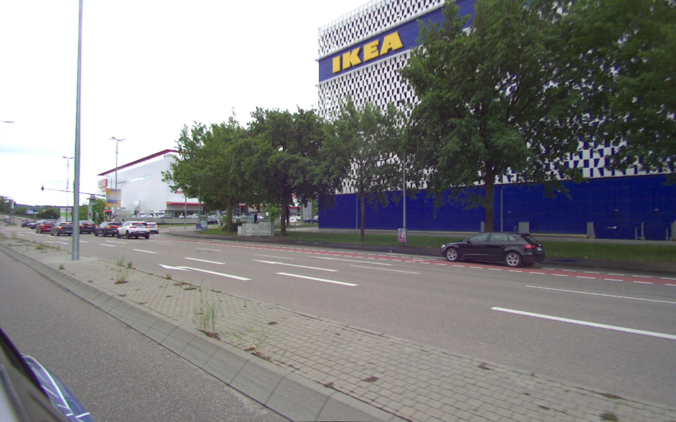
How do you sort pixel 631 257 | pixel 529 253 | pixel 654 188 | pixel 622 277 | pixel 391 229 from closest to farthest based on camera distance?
1. pixel 622 277
2. pixel 529 253
3. pixel 631 257
4. pixel 654 188
5. pixel 391 229

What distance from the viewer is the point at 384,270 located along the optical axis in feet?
39.5

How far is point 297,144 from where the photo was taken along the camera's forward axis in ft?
103

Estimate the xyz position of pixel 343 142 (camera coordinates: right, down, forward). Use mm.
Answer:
(780, -5016, 26858)

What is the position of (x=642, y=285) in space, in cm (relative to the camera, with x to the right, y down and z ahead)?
(861, 206, 976)

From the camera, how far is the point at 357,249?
23.8 metres

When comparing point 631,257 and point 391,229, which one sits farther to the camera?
point 391,229

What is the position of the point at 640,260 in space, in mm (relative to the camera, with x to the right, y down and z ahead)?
(14377, 2312, 16414)

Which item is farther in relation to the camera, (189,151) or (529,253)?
(189,151)

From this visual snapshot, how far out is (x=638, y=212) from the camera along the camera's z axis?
27518 millimetres

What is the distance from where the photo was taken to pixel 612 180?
94.2 feet

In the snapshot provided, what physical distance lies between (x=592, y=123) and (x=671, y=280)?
12.5 metres

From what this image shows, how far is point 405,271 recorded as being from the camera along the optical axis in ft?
38.6

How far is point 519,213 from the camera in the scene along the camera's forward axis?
33.3 metres

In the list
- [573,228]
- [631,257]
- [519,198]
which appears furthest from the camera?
[519,198]

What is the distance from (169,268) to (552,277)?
12.1m

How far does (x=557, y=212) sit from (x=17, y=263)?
36200 millimetres

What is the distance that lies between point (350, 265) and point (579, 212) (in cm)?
2651

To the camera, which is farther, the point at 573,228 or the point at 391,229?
the point at 391,229

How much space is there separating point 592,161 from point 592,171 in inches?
31.0

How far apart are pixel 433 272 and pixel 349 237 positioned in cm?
2207

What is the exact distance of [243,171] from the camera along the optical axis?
30968mm

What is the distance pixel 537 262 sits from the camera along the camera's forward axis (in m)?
13.3
